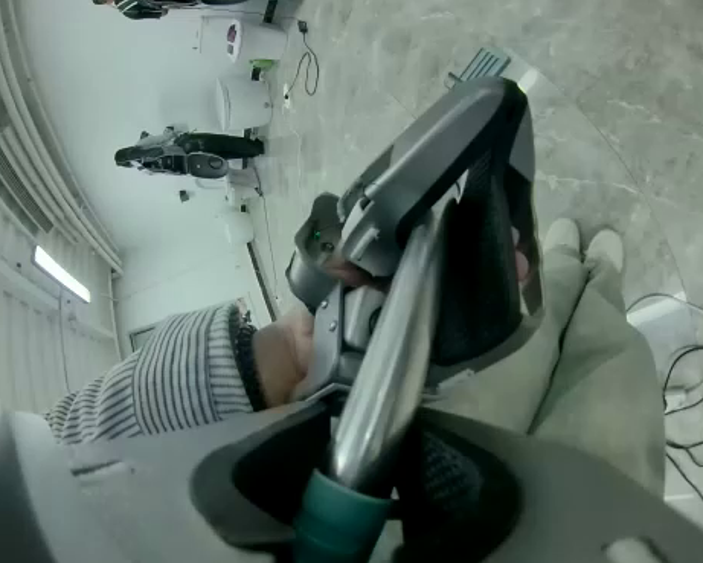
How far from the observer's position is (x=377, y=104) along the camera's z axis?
910 millimetres

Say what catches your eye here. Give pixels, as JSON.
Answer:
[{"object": "pole", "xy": [380, 368]}]

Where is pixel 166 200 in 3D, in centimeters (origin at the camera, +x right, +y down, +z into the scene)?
(-302.7, -134.8, 311.8)

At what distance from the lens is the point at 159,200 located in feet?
10.019

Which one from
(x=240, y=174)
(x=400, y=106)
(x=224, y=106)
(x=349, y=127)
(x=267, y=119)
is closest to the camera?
(x=400, y=106)

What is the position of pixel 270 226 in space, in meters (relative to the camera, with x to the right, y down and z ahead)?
(-1.041, -0.711, 2.853)

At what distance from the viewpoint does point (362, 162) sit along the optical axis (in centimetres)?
112.1

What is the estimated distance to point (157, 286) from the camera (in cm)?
331.8

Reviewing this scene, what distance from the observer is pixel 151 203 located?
3.004 m

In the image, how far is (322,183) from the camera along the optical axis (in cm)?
152.3

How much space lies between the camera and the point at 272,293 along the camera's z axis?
12.056 ft

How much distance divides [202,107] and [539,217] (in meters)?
3.462

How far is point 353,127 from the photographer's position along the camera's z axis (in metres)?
1.099

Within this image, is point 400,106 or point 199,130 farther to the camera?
point 199,130

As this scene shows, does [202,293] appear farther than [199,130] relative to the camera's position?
Yes

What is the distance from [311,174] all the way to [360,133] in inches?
25.33

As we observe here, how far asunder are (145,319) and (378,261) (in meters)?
4.811

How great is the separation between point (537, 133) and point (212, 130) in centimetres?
338.6
